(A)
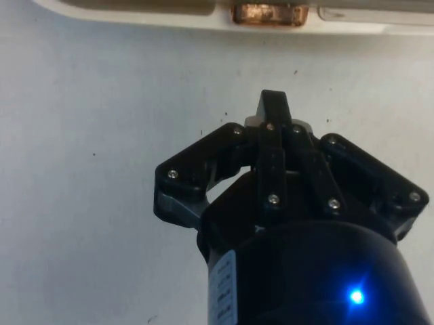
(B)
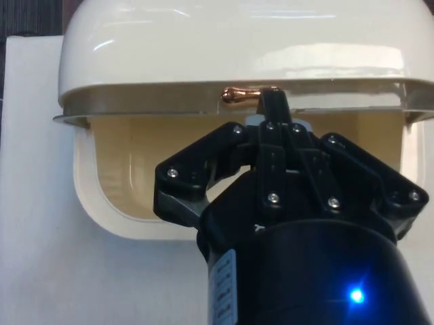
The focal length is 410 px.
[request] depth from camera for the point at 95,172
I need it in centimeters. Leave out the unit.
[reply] 40.1
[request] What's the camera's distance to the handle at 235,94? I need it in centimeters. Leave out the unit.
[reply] 29.7
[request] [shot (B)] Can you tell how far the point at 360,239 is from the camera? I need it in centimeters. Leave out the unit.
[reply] 12.1
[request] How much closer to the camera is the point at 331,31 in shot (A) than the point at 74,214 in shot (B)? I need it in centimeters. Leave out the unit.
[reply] 30.6
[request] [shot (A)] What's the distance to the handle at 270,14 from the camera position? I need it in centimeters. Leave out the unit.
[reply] 23.4
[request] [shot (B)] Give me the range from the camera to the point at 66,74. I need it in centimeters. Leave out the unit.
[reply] 30.2
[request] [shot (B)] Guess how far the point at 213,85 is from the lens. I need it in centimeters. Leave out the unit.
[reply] 29.3
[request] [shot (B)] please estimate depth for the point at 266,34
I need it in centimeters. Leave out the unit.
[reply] 29.3
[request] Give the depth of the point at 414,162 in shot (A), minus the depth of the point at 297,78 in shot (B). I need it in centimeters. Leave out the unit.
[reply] 14.1
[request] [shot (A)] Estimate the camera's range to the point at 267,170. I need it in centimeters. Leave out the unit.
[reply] 15.0
